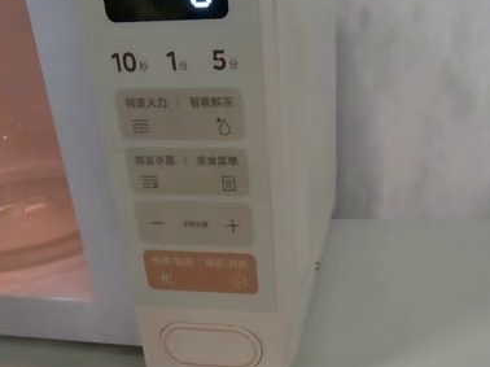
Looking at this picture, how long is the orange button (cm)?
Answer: approx. 5.8 centimetres
